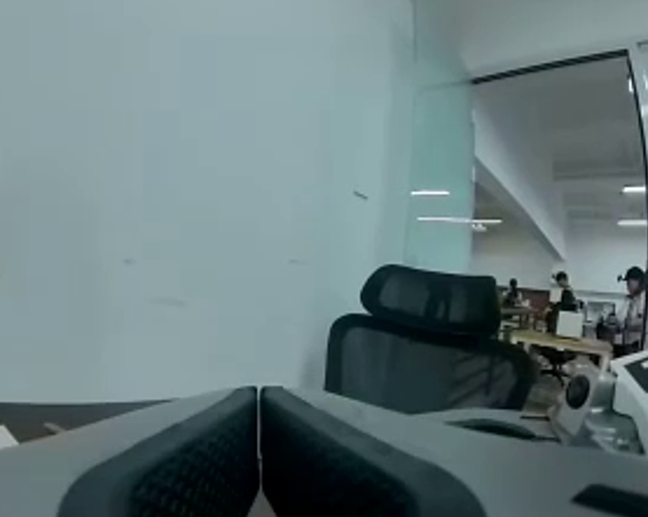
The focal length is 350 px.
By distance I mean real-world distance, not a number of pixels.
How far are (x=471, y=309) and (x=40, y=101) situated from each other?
113.9cm

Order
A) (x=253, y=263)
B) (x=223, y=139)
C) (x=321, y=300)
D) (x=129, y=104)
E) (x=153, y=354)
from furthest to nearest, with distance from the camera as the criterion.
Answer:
(x=321, y=300) > (x=253, y=263) > (x=223, y=139) > (x=153, y=354) > (x=129, y=104)

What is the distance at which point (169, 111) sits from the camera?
29.67 inches

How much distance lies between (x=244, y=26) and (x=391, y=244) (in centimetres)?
104.7

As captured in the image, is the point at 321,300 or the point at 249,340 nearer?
the point at 249,340

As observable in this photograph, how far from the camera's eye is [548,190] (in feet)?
17.07

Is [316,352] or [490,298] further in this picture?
[316,352]

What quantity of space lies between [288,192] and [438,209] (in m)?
1.03

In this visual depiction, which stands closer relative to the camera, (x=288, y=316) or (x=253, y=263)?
(x=253, y=263)

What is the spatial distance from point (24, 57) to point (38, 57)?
30mm

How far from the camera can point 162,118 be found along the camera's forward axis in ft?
2.43

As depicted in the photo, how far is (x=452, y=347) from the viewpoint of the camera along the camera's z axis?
0.96m

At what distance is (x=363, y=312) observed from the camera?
1406 millimetres

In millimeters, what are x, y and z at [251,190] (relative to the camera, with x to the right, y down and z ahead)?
(-202, -191, 964)

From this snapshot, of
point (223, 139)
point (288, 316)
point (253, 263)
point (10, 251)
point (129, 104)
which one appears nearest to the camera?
point (10, 251)

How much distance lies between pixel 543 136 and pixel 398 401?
14.823 ft

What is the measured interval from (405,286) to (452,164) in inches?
46.16

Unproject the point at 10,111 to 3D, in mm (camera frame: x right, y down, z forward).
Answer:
(-608, -283, 488)

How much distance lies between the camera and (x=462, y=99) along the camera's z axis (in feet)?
6.73

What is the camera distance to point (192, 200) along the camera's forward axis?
0.83 metres

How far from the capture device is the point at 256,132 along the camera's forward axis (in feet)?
3.15

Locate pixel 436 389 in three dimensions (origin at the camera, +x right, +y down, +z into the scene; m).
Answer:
(0.314, 0.362, 0.963)

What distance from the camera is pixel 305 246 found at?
114.4 cm
